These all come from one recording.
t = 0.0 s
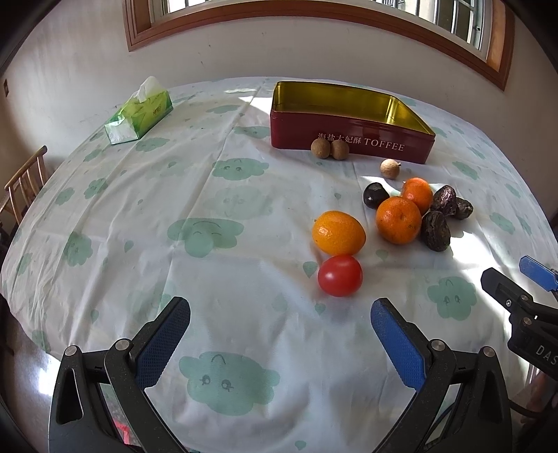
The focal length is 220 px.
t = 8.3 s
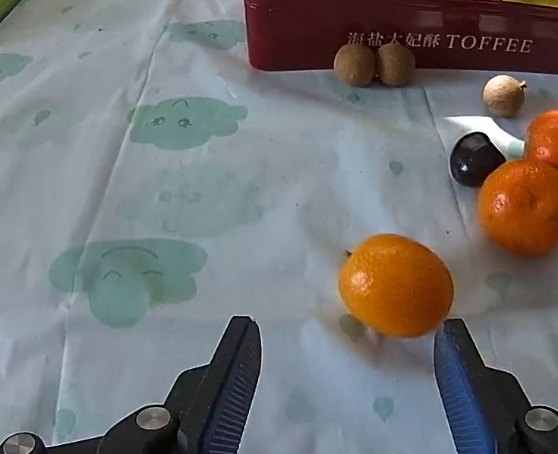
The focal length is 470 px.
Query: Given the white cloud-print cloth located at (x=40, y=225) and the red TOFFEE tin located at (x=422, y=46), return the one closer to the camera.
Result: white cloud-print cloth
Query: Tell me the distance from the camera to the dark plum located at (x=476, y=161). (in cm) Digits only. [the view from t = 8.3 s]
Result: 19.7
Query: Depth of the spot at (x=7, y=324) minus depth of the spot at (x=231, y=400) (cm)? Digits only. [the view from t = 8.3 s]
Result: 8.3
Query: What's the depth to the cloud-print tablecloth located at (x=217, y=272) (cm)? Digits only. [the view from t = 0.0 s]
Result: 16.0
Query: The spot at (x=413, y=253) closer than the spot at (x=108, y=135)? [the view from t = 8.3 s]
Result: yes
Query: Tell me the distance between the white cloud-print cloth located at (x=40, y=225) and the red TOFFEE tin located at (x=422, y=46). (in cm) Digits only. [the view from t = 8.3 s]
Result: 23.3
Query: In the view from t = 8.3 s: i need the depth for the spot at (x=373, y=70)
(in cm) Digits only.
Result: 24.8
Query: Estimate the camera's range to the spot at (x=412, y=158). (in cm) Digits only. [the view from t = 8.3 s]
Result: 22.2
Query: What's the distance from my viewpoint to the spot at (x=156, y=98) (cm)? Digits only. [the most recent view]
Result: 26.0
